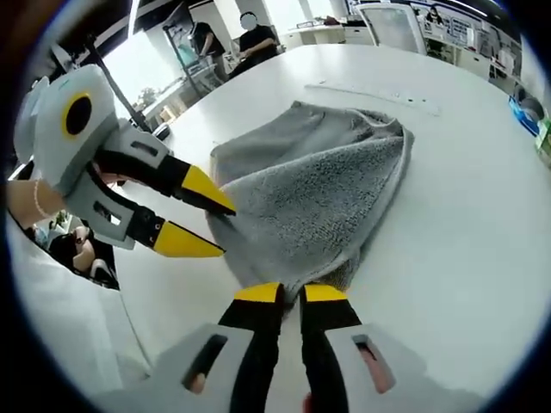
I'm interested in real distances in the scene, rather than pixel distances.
Going straight from the point at (336, 48) to the point at (215, 61) covers 2078 millimeters.
Seen from the camera, the point at (357, 313) lies at a depth of 113 millimeters.
From the viewpoint of this photo, the point at (300, 166) is 137 millimeters away.
The point at (336, 48) is at a depth of 571 millimeters.
From the viewpoint of this photo, the point at (436, 179) is 150 millimeters away.
The distance of the point at (357, 313) from the point at (436, 179) is about 162 millimeters.
